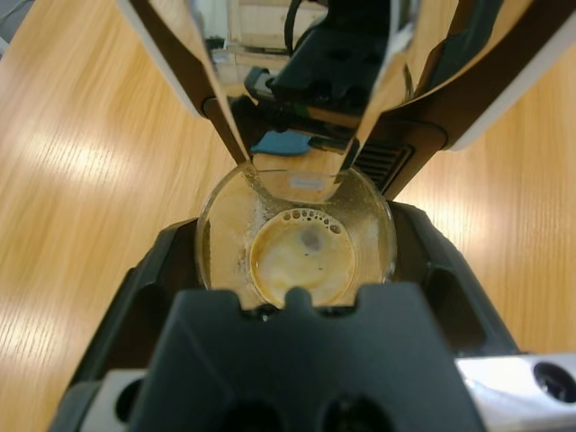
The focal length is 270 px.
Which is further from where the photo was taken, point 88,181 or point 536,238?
point 88,181

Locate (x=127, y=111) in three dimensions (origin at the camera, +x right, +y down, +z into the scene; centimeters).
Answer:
(-15.2, -11.2, 24.3)

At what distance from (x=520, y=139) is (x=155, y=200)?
0.302 m

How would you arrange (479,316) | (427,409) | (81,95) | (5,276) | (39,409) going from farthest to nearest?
1. (81,95)
2. (5,276)
3. (39,409)
4. (479,316)
5. (427,409)

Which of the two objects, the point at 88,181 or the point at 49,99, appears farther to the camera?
the point at 49,99

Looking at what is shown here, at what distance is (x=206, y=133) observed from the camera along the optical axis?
23.3 centimetres

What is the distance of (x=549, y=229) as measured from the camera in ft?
0.643

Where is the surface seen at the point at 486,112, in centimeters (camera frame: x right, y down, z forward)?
(5.3, -3.3, 7.2)

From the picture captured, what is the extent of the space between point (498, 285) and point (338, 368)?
7.92 inches

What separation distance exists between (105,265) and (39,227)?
0.074 metres

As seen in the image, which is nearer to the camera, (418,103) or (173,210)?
(418,103)

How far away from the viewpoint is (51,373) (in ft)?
0.639

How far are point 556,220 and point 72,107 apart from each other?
42.5 cm

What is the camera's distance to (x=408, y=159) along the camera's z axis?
0.331ft

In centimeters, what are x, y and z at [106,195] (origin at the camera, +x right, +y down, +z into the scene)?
(-15.8, -3.2, 22.5)

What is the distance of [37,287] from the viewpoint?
211 millimetres

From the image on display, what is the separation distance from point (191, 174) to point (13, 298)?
17.5 centimetres

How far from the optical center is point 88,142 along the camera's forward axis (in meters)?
0.238

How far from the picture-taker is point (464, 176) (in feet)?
0.686

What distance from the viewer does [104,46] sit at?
0.862ft

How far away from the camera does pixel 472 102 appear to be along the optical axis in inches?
2.73

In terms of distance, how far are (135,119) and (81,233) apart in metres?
0.110

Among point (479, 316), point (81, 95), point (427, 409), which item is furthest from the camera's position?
point (81, 95)
